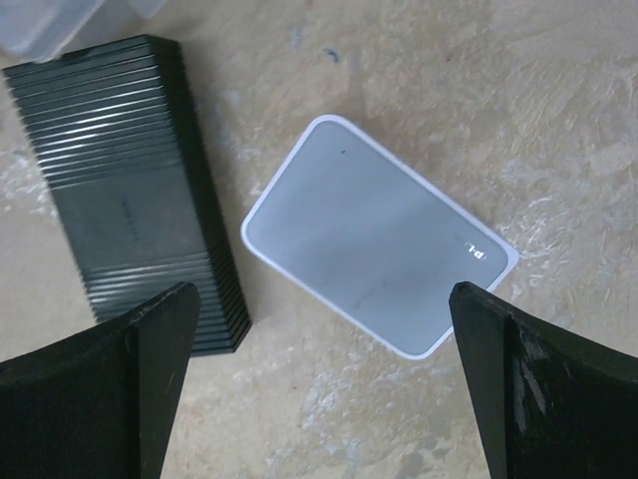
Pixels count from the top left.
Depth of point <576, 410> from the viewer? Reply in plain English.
2.8 inches from the camera.
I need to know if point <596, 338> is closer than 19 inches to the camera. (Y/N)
Y
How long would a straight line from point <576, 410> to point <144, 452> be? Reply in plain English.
About 3.7 inches apart.
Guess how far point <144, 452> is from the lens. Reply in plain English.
The camera is 4.1 inches from point <144, 452>.
